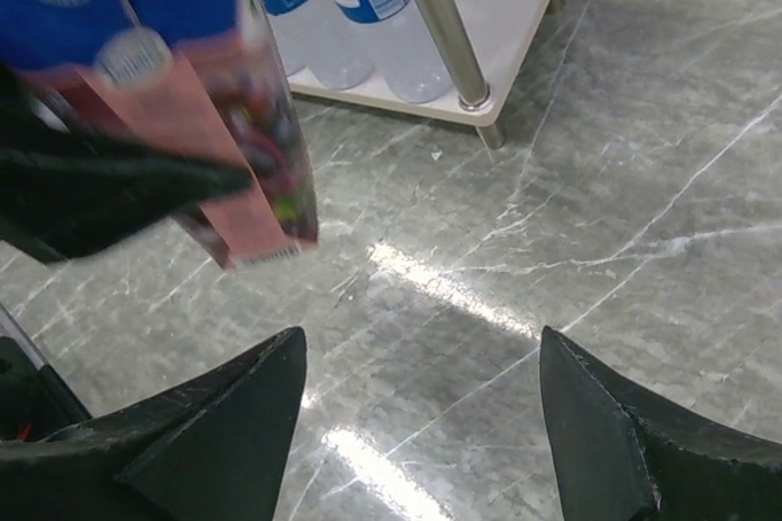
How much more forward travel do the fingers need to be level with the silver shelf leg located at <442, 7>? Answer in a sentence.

The fingertips would come level with the silver shelf leg located at <442, 7> after a forward move of 27.5 centimetres.

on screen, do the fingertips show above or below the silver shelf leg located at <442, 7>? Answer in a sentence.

The fingertips appear below the silver shelf leg located at <442, 7> in the photo.

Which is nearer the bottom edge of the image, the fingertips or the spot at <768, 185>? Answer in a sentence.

The fingertips are nearer the bottom of the image than the spot at <768, 185>.

